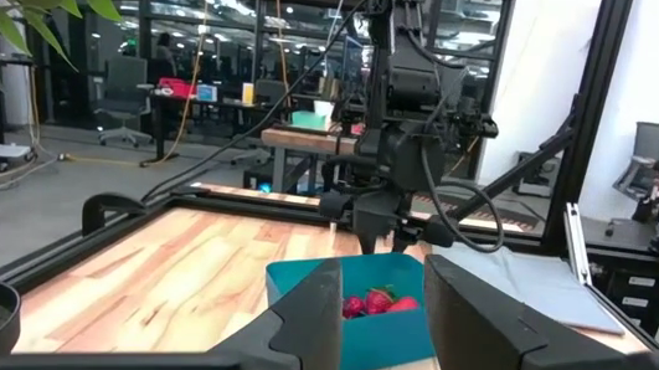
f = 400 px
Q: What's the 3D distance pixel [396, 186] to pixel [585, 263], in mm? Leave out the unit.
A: 408
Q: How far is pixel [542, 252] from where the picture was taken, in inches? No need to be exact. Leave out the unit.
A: 29
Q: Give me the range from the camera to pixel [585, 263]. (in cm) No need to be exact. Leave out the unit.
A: 65
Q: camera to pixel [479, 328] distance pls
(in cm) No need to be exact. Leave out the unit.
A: 7
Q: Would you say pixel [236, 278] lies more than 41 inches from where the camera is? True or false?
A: False.
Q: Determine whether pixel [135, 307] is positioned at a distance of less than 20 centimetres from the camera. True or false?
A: False.
